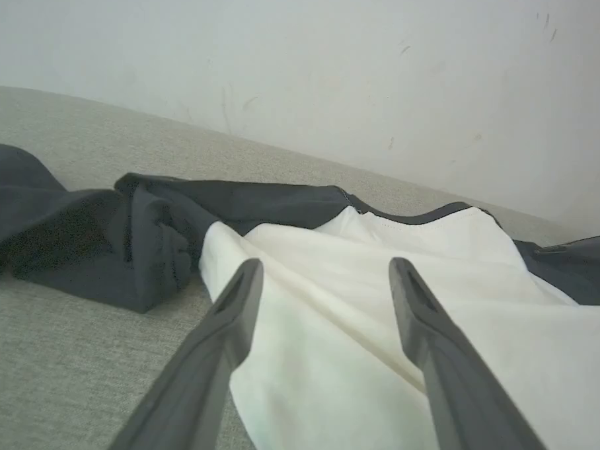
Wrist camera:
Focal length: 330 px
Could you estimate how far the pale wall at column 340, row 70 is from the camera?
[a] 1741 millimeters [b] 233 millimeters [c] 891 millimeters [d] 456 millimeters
d
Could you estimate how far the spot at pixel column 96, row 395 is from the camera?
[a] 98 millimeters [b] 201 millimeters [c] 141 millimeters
c
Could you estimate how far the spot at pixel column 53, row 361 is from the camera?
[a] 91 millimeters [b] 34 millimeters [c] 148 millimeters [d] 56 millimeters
c
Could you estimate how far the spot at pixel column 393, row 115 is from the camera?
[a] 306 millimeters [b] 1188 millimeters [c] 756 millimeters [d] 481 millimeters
d
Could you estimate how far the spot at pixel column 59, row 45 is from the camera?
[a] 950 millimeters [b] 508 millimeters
b
